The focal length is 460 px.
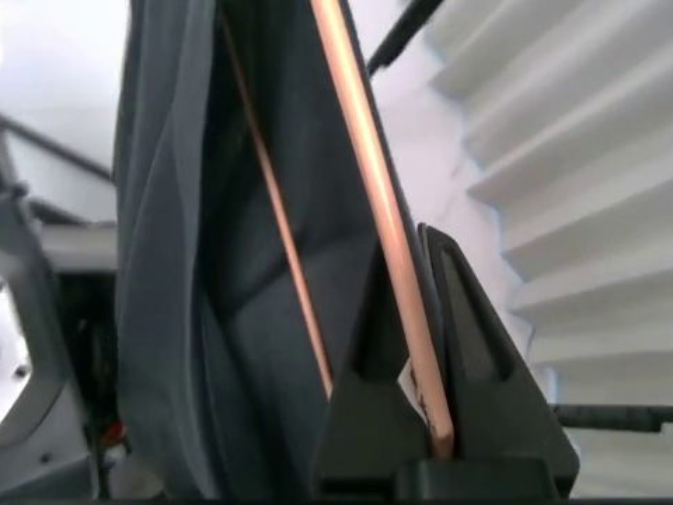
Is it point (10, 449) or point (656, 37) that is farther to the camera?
point (656, 37)

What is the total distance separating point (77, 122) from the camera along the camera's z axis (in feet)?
3.605

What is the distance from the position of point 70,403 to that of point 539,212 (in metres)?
1.342

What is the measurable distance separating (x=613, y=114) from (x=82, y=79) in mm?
1311

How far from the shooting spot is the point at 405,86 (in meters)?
1.545

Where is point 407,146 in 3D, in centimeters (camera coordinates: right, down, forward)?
(23.2, -34.6, 147.3)

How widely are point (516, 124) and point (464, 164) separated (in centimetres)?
23.4

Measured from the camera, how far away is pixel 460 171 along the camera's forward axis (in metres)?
1.535

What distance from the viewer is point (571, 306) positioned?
125.6cm

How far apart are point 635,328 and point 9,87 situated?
1.601 meters

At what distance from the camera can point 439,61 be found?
162.6 centimetres

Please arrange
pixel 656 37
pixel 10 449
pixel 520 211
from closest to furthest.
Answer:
pixel 10 449 → pixel 656 37 → pixel 520 211

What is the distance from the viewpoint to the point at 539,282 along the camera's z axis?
4.551ft

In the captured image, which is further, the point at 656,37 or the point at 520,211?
the point at 520,211

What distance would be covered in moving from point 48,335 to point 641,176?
48.27 inches

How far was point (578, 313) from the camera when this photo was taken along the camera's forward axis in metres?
1.252

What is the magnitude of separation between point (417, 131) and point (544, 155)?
42.2 cm

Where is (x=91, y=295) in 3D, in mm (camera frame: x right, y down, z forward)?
(-432, 76, 842)

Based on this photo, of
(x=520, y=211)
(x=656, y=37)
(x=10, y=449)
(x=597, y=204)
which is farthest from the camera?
(x=520, y=211)

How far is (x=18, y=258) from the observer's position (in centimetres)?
34.5

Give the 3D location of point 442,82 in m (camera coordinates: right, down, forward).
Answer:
(0.368, -0.592, 1.551)

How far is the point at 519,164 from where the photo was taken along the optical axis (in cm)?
137.0

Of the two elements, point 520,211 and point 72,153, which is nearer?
point 72,153
